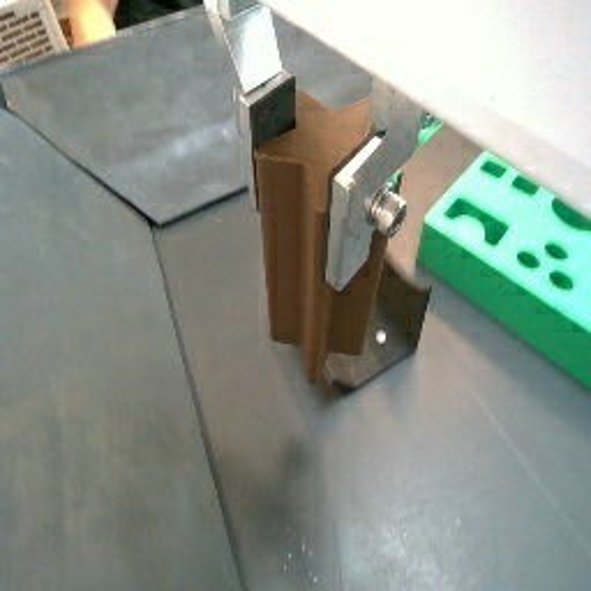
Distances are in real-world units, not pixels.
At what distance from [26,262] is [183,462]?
7.85 inches

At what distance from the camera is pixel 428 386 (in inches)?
13.99

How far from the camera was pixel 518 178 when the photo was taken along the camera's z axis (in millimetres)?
436

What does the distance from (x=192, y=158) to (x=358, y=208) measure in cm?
45.5

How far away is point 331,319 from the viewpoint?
0.554 feet

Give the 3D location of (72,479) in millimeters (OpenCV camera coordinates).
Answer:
(-146, 93, 241)

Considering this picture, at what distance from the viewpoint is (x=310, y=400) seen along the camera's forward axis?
0.36 metres

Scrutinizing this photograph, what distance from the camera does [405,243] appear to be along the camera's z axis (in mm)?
458

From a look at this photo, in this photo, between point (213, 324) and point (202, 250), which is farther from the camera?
point (202, 250)

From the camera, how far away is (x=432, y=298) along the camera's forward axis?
1.347 feet

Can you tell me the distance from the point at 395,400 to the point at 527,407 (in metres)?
0.12

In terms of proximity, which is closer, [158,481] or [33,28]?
[158,481]

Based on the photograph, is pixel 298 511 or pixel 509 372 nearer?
pixel 298 511

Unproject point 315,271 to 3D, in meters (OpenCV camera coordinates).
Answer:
(0.010, -0.007, 0.140)

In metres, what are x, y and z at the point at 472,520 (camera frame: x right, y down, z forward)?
(0.150, 0.138, 0.291)

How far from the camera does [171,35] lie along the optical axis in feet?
1.69

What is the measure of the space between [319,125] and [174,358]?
286mm

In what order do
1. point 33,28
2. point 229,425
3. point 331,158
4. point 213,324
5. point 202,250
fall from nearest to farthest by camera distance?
point 331,158 → point 229,425 → point 213,324 → point 202,250 → point 33,28

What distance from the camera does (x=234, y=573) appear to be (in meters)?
0.27

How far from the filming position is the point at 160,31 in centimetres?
51.1

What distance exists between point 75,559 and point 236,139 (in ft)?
1.43

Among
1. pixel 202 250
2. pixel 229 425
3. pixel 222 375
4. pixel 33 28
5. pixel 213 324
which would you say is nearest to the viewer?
pixel 229 425

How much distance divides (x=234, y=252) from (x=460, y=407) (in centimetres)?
29.7
